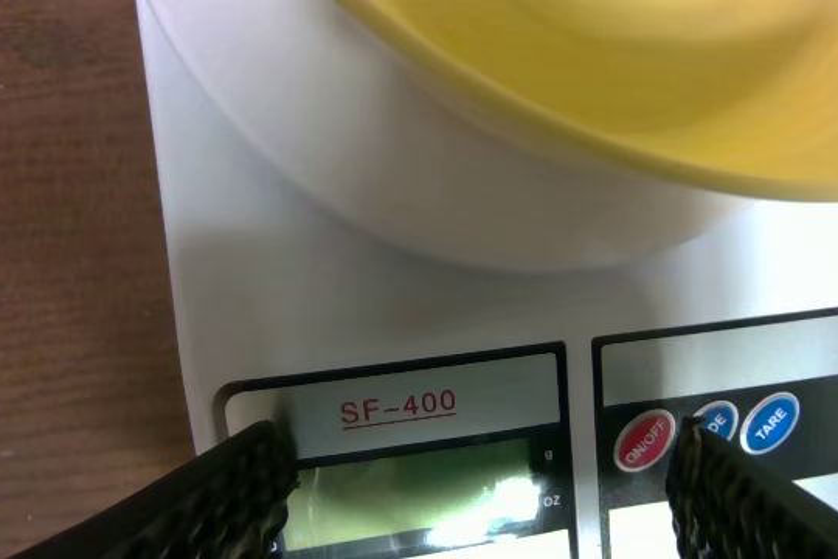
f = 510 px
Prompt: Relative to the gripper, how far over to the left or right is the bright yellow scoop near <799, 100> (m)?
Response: right 0.049 m

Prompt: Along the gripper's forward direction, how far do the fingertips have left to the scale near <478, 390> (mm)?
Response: approximately 10 mm

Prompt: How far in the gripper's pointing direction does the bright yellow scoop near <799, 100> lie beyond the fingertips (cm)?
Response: approximately 1.0 cm

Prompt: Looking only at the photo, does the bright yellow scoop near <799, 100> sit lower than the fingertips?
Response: no

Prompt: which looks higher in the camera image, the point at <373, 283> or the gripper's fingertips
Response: the point at <373, 283>

